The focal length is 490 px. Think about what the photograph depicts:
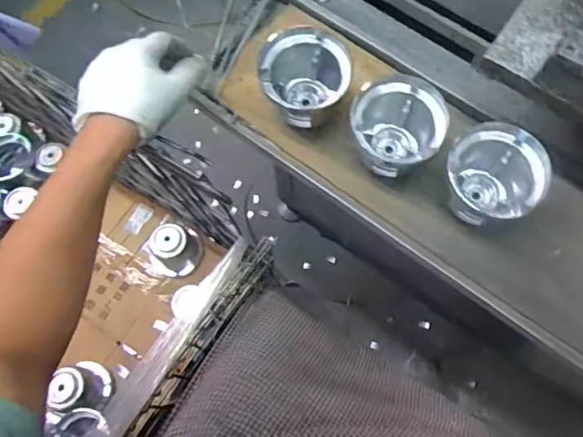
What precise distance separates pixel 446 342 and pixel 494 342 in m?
0.113

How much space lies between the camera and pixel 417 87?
0.481 metres

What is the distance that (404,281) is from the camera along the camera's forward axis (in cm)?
122.5

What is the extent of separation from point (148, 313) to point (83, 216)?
1.578 ft

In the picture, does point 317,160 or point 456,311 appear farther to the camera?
point 456,311

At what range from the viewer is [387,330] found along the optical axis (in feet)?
4.029

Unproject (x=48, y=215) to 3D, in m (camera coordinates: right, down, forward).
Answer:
(-0.199, -0.002, 0.417)

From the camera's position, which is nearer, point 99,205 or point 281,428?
point 99,205

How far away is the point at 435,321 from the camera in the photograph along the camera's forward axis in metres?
1.202

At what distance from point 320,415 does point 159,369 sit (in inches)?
8.58

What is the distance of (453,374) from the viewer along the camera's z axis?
115.6cm

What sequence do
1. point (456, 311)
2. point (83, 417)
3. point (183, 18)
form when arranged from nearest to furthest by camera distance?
point (83, 417), point (456, 311), point (183, 18)

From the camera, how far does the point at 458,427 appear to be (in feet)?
2.409

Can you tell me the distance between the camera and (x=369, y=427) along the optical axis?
2.185ft

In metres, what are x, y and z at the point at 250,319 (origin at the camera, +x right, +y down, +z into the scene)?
(-0.063, 0.159, 0.783)

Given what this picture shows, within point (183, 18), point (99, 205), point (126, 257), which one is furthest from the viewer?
point (183, 18)

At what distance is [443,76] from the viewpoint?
0.636m

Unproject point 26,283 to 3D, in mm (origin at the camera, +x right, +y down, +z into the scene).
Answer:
(-213, 52, 410)

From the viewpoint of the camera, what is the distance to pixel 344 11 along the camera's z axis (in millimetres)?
692

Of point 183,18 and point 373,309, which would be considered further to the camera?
point 183,18

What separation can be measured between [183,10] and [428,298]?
122.7 cm

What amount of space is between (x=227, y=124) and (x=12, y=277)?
0.257 meters

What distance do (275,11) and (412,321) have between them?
0.861 metres
